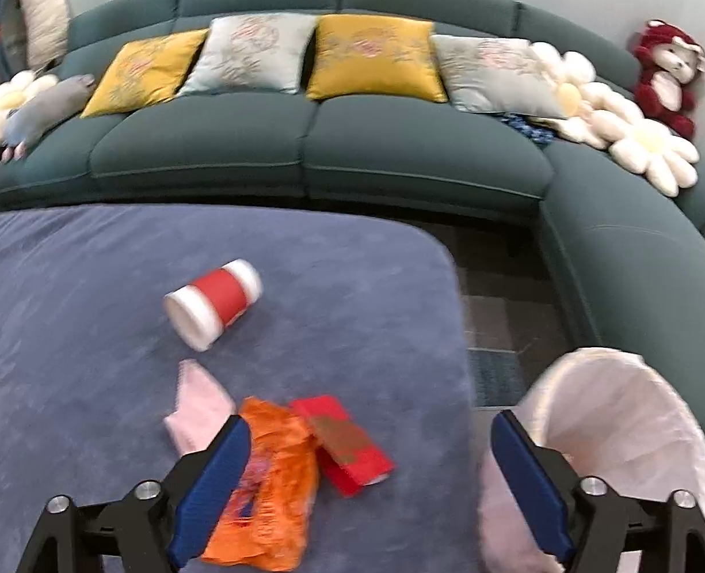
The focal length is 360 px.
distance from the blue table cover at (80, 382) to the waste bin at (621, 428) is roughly 61 centimeters
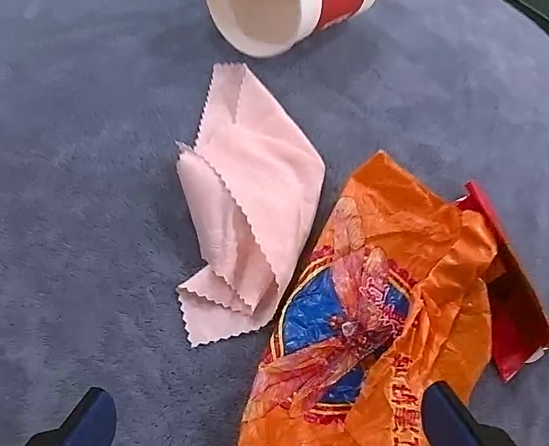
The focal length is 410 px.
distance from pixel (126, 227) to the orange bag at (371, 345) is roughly 11 centimeters
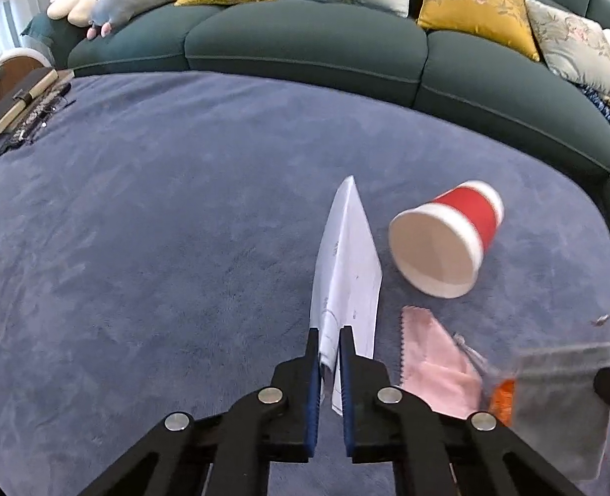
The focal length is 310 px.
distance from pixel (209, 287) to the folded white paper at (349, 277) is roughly 12 centimeters
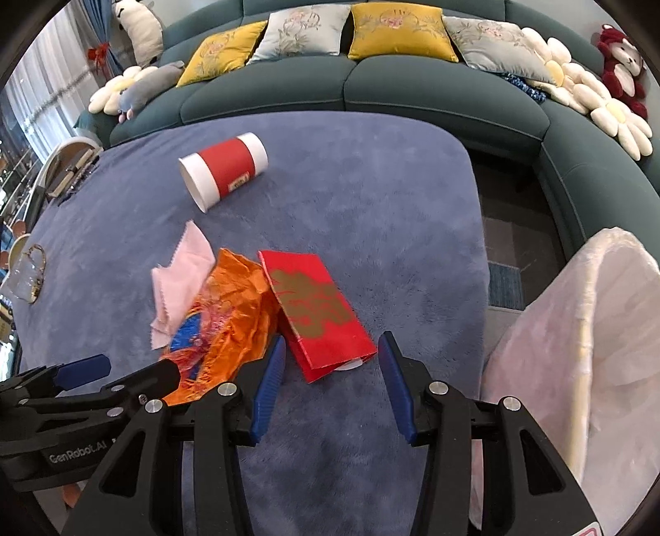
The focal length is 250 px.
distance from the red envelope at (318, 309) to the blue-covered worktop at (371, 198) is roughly 13 centimeters
